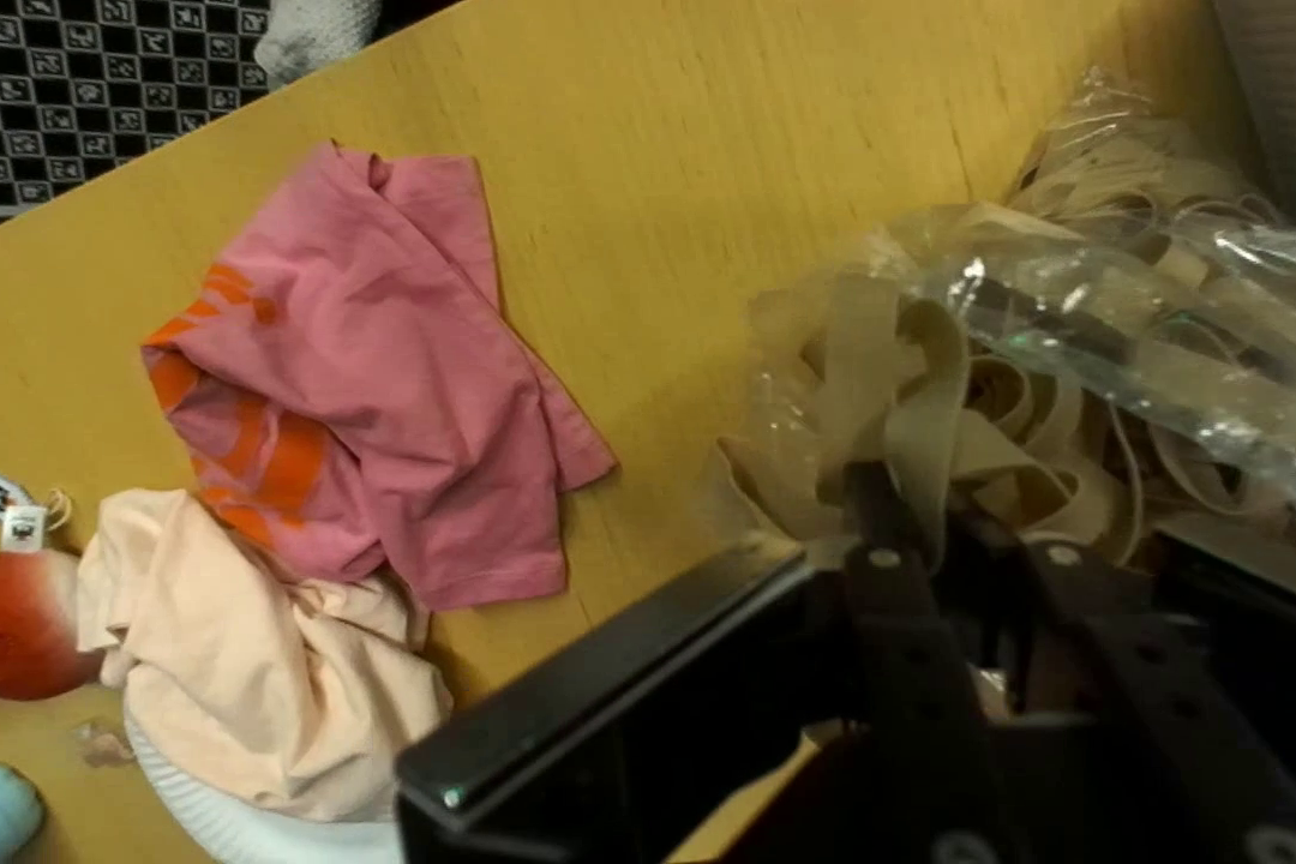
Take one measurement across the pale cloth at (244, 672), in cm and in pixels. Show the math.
Physical size ≈ 10.5 cm
Endpoints: (197, 778), (285, 585)
Size in pixels = √((285 - 197)² + (778 - 585)²) = 212 px
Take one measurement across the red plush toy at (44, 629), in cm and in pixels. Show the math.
Physical size ≈ 8.0 cm
Endpoints: (44, 697), (45, 550)
Size in pixels = √((45 - 44)² + (697 - 550)²) = 147 px
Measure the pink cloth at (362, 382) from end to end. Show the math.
Physical size ≈ 20.7 cm
Endpoints: (274, 193), (467, 605)
Size in pixels = √((467 - 274)² + (605 - 193)²) = 455 px
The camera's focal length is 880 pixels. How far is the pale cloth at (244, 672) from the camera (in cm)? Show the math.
Depth = focal length × physical size / size in pixels = 880 × 10.5 / 212 = 43.6 cm
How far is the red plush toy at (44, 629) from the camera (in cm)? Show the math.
Depth = focal length × physical size / size in pixels = 880 × 8.0 / 147 = 47.9 cm
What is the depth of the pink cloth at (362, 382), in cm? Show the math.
Depth = focal length × physical size / size in pixels = 880 × 20.7 / 455 = 40.0 cm
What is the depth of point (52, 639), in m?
0.471
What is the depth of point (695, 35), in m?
0.343
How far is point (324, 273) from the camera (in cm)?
38.4
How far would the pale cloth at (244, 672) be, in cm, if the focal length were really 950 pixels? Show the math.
Depth = focal length × physical size / size in pixels = 950 × 10.5 / 212 = 47.1 cm
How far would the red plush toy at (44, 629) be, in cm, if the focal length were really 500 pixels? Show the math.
Depth = focal length × physical size / size in pixels = 500 × 8.0 / 147 = 27.2 cm
